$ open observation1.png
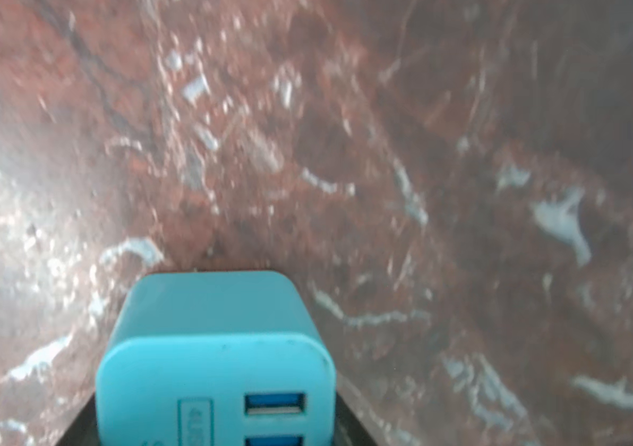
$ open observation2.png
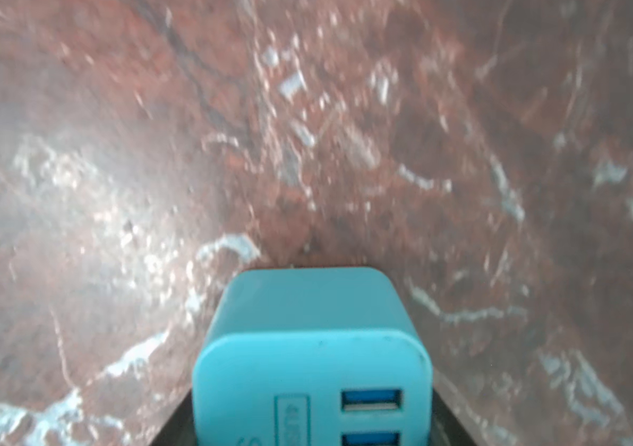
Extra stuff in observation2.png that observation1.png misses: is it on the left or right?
Left.
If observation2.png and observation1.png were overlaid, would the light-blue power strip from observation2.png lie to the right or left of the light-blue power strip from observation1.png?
Right.
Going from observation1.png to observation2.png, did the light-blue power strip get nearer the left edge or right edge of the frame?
Right edge.
